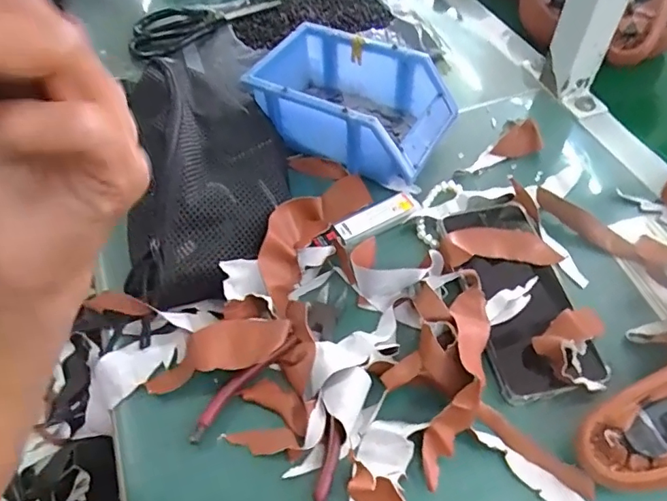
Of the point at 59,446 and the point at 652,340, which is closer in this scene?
the point at 652,340

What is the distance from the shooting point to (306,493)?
32.7 cm

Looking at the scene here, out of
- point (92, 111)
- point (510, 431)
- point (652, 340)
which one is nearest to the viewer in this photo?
point (92, 111)

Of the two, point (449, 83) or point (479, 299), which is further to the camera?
point (449, 83)

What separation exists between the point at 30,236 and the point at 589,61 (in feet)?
1.828

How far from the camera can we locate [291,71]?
0.554 metres

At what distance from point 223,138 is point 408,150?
17.1 centimetres

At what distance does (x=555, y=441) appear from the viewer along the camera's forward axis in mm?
359

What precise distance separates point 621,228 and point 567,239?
50 millimetres

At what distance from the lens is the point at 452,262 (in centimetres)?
41.2

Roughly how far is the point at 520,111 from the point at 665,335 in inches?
11.24

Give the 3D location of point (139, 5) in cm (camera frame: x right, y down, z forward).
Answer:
(-33.0, -41.7, 87.0)

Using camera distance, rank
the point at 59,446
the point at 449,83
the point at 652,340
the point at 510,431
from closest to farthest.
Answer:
the point at 510,431 → the point at 652,340 → the point at 449,83 → the point at 59,446

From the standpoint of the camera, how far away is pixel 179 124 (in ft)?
1.414

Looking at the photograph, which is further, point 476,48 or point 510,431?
point 476,48

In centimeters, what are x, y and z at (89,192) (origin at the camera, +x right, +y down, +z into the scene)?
(-8.2, -1.9, 17.2)

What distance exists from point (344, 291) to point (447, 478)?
0.502 feet

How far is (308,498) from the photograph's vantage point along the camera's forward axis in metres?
0.326

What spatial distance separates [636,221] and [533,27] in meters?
0.351

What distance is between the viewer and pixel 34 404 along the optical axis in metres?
0.228

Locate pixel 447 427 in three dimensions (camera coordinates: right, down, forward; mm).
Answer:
(72, 112, 324)

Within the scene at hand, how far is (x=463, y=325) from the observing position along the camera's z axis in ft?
1.179

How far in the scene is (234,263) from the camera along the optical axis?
1.297 ft
